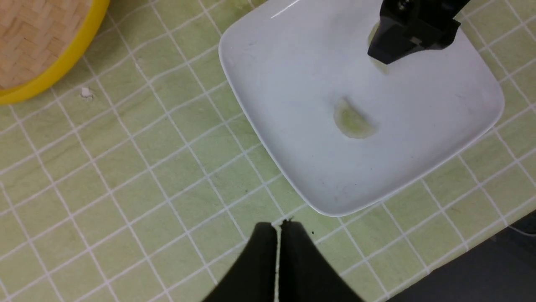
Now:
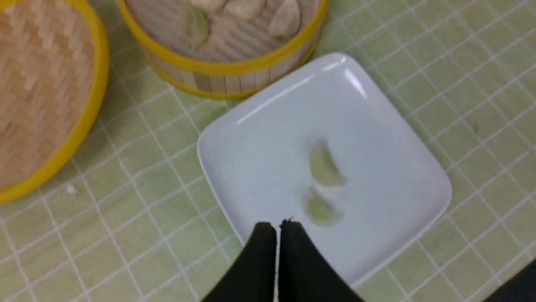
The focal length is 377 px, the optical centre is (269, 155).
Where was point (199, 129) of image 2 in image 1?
[220, 30]
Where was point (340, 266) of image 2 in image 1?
[371, 179]
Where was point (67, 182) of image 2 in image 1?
[81, 84]
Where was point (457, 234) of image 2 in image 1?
[502, 151]
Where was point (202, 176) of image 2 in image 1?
[224, 82]
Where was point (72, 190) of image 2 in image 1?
[87, 92]
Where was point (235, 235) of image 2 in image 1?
[261, 144]
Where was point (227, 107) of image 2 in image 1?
[251, 5]
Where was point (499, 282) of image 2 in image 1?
out of view
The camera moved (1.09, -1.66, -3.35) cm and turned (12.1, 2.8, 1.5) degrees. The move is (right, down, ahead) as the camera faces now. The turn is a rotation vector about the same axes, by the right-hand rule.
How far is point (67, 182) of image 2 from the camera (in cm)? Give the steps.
In image 1: (81, 84)
Lens distortion: small
Corrected for the turn = (81, 84) rotated by (-12.1, -2.8, -1.5) degrees = (60, 169)
Shift in y = 169 − 182 = -13 px
Pixels from centre = 169 − 155 = 14 px
Depth = (focal length × move down − pixels from centre × move ahead) / shift = (377 × (-1.66) − 14 × (-3.35)) / (-13) = (-625.82 − (-46.9)) / (-13) = -578.92 / (-13) = 44.5 cm
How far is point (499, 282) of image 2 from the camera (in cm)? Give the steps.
In image 1: out of view, so can't triangulate
Depth ≈ 42.0 cm
